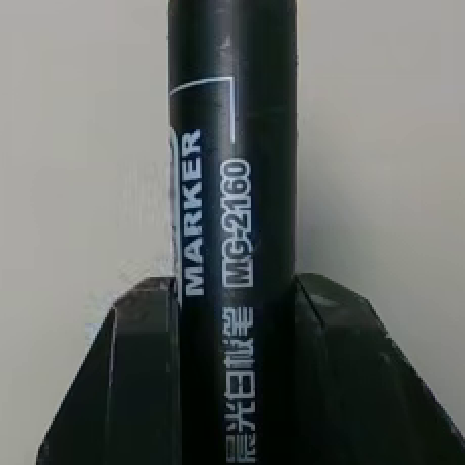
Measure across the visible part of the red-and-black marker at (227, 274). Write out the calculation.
True size ~ 1.6 cm
Opposite edges: (176, 274), (294, 274)
Size in the image = 294 - 176 = 118 px
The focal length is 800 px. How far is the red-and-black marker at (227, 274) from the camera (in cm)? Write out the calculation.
Depth = focal length * true size / size in the image = 800 * 1.6 / 118 = 10.8 cm
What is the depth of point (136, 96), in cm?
20.1
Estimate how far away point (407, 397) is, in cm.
9.2
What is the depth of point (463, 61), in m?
0.209
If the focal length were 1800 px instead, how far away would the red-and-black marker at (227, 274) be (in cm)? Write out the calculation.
Depth = focal length * true size / size in the image = 1800 * 1.6 / 118 = 24.4 cm
